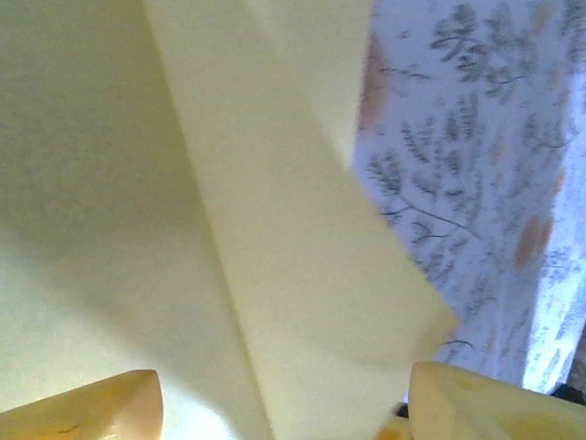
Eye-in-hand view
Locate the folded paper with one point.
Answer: (251, 196)
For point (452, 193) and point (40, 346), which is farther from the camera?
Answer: Point (452, 193).
